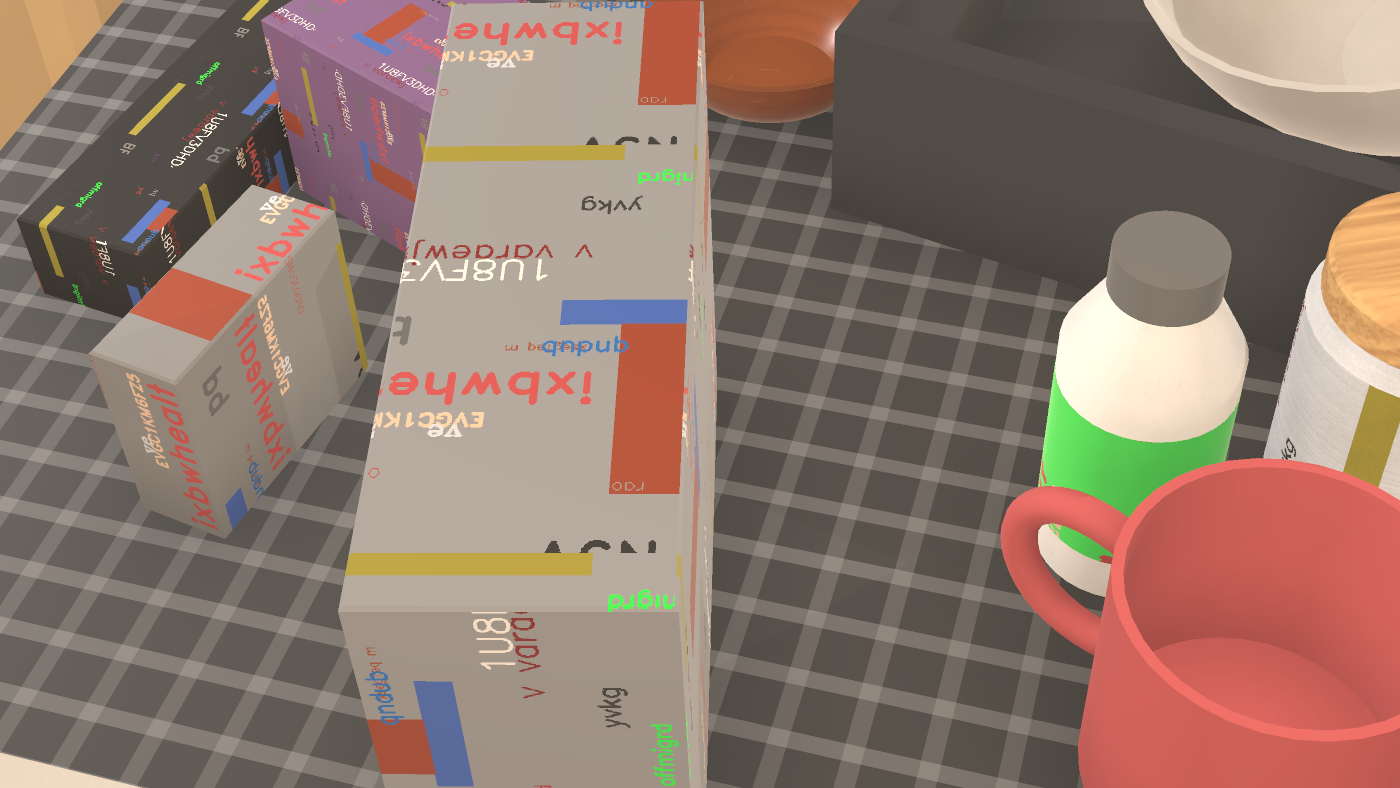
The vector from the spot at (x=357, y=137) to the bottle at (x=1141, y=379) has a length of 28.1 centimetres.
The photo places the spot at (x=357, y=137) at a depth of 65.8 centimetres.
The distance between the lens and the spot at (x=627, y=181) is 47.8 centimetres.
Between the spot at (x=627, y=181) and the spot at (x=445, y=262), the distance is 5.0 centimetres.
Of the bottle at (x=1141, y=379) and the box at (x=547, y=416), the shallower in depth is the box.
